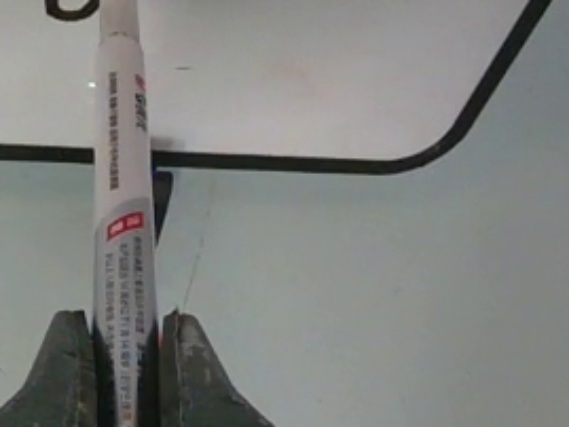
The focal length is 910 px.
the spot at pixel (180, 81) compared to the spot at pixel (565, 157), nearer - The spot at pixel (180, 81)
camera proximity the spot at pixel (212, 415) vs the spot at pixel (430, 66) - The spot at pixel (212, 415)
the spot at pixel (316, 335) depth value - 11.5 in
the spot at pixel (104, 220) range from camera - 5.8 in
